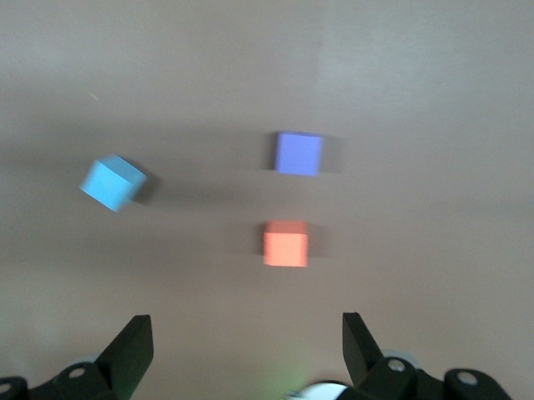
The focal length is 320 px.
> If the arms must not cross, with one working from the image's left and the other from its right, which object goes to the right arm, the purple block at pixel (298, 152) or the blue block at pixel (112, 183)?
The purple block.
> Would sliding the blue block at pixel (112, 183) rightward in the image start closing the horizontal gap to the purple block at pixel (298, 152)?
Yes.
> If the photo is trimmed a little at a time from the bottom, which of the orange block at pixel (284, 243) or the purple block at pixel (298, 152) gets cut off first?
The orange block.
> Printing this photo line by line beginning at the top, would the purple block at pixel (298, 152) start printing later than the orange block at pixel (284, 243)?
No.
